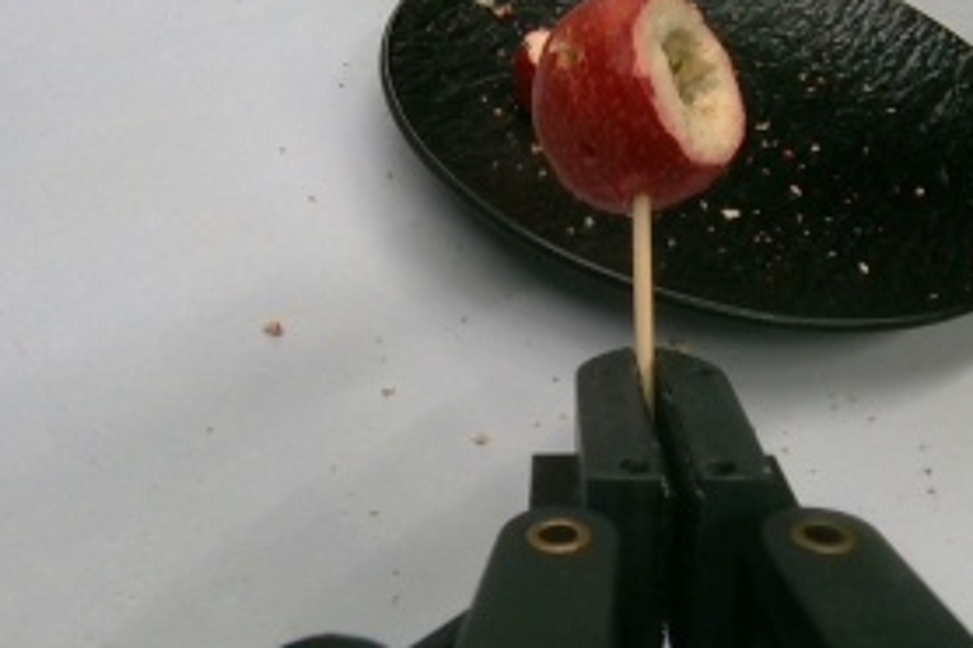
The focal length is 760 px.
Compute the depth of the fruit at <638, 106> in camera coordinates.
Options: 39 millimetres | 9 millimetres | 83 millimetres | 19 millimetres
83 millimetres
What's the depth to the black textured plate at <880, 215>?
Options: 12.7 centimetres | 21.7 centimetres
21.7 centimetres
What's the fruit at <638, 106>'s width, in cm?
2.4 centimetres
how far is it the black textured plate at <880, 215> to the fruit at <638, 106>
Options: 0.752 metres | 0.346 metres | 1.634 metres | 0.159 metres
0.159 metres
